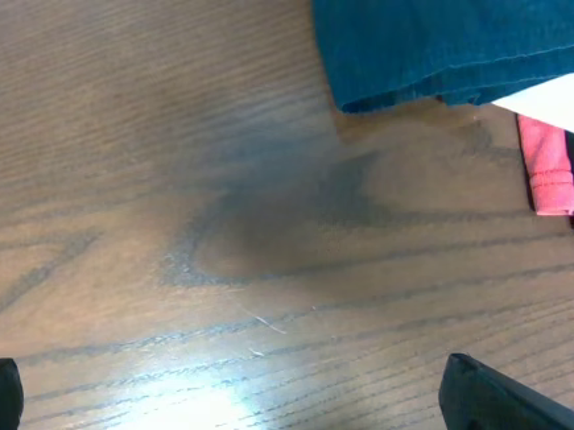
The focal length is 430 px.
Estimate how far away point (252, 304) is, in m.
0.22
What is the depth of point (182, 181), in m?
0.24
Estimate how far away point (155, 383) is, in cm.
22.5
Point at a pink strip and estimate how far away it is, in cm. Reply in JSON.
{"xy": [550, 166], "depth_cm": 20.5}
